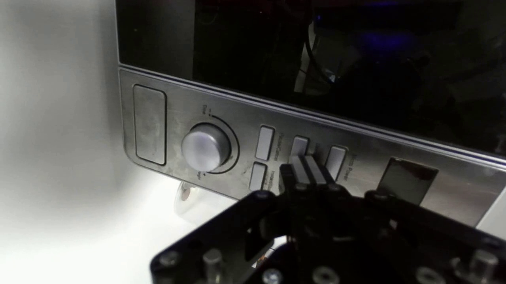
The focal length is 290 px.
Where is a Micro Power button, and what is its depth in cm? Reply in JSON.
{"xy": [335, 161], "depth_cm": 17.0}
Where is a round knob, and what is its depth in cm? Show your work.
Location: (205, 147)
Edge pixels: (189, 131), (222, 164)
Apparent span = √((222 - 189)² + (164 - 131)²) = 47 px
Actual span ≈ 3.0 cm
Depth = focal length · actual span / apparent span = 290 · 3.0 / 47 = 18.5 cm
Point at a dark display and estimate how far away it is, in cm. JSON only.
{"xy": [409, 179], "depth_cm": 15.9}
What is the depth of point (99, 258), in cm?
26.5
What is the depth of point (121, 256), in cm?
29.8
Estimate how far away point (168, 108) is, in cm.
20.0
